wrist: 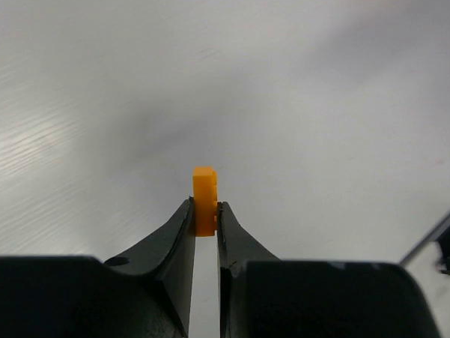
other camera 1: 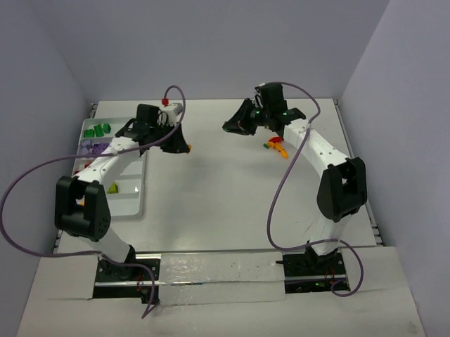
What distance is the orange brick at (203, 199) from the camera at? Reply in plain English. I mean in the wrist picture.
Around 0.141 meters.
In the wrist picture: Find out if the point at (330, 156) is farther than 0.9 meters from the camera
Nope.
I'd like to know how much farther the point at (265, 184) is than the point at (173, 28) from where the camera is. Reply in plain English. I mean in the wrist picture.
By about 0.059 meters.
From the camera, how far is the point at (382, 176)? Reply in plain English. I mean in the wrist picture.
About 0.409 meters from the camera.
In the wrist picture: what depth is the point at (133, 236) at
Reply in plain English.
Maybe 0.273 meters.
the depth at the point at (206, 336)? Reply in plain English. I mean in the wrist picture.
The point at (206, 336) sits about 0.317 meters away.
